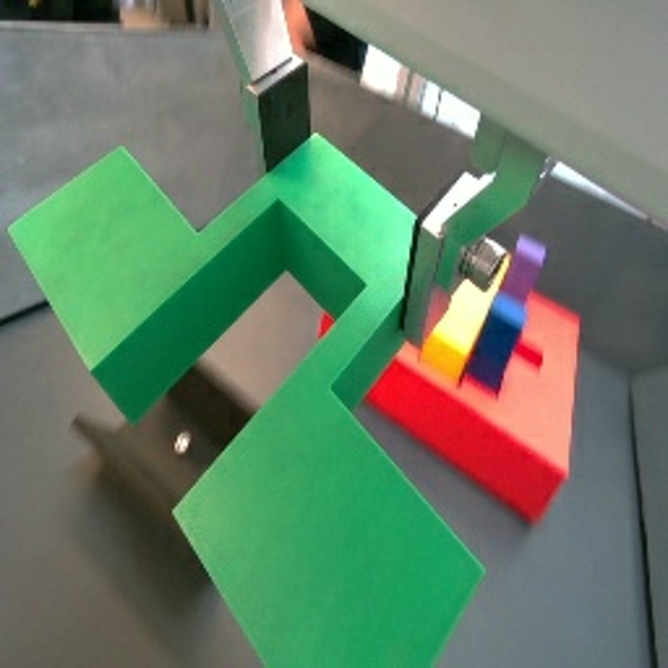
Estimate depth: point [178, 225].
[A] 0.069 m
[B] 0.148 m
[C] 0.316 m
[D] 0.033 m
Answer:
B
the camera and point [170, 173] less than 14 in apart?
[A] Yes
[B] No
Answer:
B
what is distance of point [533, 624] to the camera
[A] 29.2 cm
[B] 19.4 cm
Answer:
A
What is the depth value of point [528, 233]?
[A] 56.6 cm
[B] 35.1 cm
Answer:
A
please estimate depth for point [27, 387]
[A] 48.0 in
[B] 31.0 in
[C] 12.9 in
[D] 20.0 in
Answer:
C
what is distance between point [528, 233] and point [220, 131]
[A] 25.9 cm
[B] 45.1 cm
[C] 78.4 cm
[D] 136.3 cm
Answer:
B
